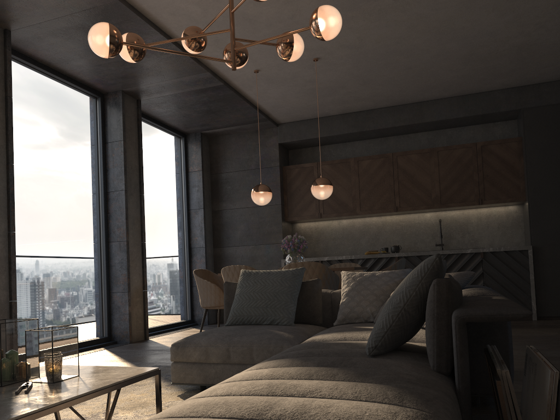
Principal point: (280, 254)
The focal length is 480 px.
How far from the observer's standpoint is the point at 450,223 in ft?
23.1

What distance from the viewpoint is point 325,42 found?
16.1 feet

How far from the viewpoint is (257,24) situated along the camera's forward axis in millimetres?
4483

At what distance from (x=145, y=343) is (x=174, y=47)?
127 inches

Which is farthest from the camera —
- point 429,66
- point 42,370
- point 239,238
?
point 239,238

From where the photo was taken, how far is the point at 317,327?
3390mm

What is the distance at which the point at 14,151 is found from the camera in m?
4.63

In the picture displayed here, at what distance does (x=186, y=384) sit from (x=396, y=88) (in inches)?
191

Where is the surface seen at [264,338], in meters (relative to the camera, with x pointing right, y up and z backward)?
(-0.09, -0.51, -2.89)

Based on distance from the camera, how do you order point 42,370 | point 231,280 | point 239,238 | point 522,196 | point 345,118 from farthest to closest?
1. point 239,238
2. point 345,118
3. point 522,196
4. point 231,280
5. point 42,370

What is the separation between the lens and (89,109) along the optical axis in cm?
565

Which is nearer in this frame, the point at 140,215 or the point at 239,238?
the point at 140,215

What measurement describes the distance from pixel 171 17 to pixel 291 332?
10.1 ft

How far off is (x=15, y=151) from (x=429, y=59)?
4.45 meters

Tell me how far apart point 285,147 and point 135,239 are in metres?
3.02

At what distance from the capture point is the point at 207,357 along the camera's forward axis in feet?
9.67

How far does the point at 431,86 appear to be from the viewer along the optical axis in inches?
244

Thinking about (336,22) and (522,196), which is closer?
(336,22)

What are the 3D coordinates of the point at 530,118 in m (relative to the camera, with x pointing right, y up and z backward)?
(3.26, 1.76, -6.27)

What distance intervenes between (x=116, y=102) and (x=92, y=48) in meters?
3.24

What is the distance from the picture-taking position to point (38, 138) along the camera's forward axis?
4912 mm

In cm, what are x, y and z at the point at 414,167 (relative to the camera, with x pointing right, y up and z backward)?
(193, 125, -691)
